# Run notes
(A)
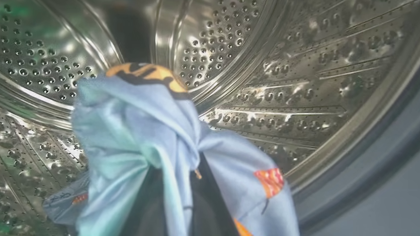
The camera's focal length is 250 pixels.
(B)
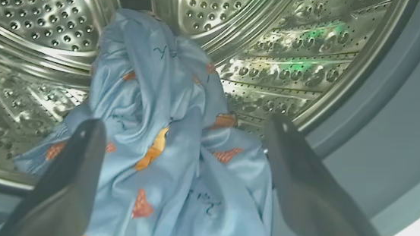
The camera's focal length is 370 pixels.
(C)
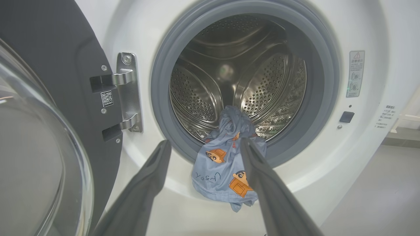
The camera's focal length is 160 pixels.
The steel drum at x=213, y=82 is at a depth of 621 millimetres.
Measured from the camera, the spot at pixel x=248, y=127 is 457 millimetres away.
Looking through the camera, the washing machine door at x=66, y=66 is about 164 millimetres away.
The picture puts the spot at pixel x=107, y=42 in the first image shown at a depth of 339 millimetres.
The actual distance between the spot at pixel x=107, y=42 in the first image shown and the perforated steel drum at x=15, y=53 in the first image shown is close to 129 millimetres.
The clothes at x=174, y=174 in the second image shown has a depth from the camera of 229 millimetres.
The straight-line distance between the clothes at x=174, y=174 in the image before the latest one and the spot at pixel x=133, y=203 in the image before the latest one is 31 millimetres.
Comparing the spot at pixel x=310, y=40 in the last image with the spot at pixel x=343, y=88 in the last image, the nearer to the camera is the spot at pixel x=310, y=40 in the last image.
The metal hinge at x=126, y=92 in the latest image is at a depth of 270 millimetres.
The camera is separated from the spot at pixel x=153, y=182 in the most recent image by 81 millimetres.
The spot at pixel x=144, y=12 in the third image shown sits 224 millimetres from the camera.
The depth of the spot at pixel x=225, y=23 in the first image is 394 millimetres.
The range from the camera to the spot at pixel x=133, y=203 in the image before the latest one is 211 millimetres.
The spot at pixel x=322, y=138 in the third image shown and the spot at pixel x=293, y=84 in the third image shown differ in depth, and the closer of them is the spot at pixel x=322, y=138 in the third image shown.
